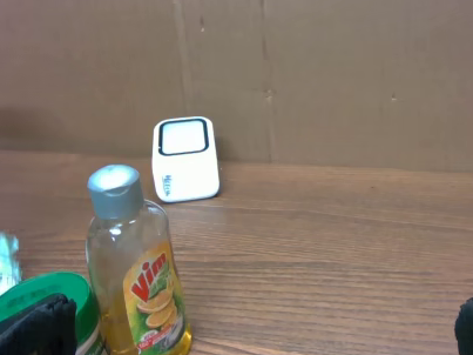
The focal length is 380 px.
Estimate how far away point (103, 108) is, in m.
0.70
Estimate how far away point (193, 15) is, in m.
0.58
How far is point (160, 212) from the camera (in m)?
0.27
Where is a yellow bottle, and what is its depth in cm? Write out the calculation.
Position in the image: (134, 279)
Endpoints: (92, 282), (173, 264)
Size in pixels = sqrt((173 - 92)^2 + (282 - 264)^2) = 83 px
True size: about 5.4 cm
Distance = focal length * true size / size in pixels = 380 * 5.4 / 83 = 24.7 cm
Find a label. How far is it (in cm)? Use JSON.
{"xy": [153, 293], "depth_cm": 26.1}
